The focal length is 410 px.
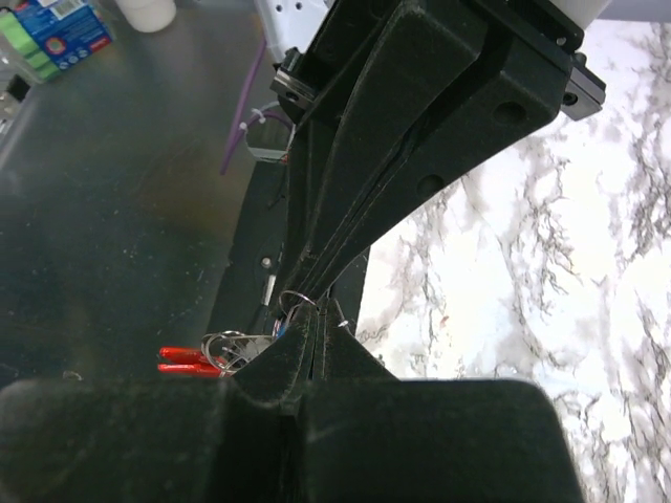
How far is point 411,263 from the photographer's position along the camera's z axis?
1.533 feet

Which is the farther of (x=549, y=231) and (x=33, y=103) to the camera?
(x=33, y=103)

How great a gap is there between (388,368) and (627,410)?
0.764 ft

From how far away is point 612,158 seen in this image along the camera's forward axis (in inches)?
19.49

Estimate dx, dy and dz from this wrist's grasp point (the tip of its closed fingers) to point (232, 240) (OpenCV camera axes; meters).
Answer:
(-0.121, -0.036, 0.344)

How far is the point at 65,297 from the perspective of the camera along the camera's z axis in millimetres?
484

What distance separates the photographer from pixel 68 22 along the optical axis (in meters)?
0.57

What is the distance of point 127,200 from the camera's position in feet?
1.73

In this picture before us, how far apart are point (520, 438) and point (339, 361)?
2.34 inches

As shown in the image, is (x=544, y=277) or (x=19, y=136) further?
(x=19, y=136)

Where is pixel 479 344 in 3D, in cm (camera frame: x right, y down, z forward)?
(14.7, 9.4, 42.8)

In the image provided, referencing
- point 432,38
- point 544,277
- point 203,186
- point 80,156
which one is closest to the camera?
point 432,38

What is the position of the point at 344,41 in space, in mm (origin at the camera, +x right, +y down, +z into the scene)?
(2, -65, 125)

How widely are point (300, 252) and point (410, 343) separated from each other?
31.2 cm

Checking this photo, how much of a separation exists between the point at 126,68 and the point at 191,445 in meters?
0.72

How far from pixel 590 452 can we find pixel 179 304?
0.45 meters

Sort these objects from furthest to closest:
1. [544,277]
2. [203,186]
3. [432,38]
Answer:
[203,186] > [544,277] > [432,38]

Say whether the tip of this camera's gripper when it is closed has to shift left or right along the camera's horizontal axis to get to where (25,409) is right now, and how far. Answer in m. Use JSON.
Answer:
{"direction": "left", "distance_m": 0.019}

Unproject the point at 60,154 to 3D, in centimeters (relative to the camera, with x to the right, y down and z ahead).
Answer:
(-38.6, -13.8, 56.5)

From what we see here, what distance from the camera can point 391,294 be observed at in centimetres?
45.5

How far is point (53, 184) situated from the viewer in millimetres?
546

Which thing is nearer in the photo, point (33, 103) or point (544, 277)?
point (544, 277)

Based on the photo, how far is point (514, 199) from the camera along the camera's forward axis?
48.6 cm

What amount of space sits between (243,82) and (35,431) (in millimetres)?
622

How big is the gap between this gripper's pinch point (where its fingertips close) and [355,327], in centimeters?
30.3

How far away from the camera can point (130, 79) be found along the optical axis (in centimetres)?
60.6

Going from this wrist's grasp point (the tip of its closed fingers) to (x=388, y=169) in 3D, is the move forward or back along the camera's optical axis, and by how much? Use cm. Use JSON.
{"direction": "back", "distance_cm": 2.1}
